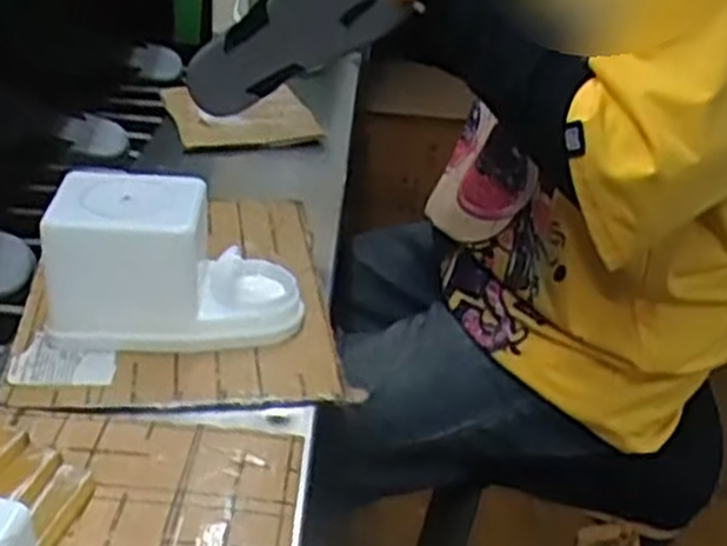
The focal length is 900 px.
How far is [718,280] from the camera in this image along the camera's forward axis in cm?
86.3

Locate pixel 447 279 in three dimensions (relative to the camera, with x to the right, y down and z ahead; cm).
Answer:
(8.8, 0.7, 94.0)

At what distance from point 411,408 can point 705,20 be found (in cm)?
42.8

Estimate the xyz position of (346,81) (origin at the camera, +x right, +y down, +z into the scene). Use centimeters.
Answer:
(-2.7, -29.8, 140.4)

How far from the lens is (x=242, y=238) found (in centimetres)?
86.7

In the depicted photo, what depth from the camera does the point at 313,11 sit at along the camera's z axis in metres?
0.903

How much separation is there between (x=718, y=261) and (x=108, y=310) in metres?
0.544

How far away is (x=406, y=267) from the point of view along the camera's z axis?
106.7cm

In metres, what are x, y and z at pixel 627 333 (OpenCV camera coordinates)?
(0.241, 0.055, 0.829)

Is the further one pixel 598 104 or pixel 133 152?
pixel 133 152

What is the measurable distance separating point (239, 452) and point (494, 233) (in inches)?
15.27

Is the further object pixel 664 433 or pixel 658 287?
pixel 664 433

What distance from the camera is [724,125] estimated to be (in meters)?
0.641

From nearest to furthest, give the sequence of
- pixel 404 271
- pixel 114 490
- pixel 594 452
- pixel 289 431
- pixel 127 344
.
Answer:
pixel 114 490 < pixel 289 431 < pixel 127 344 < pixel 594 452 < pixel 404 271

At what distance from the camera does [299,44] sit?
97.1 cm

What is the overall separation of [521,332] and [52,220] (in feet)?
1.456

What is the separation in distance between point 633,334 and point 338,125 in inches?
25.01

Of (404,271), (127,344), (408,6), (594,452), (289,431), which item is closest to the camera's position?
(289,431)

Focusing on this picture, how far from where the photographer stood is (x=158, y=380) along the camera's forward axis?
2.138 feet

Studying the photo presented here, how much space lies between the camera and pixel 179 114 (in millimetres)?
1136

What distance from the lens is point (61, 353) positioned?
0.664 meters

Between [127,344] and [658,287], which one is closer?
[127,344]

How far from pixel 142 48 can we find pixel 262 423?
91.7 cm
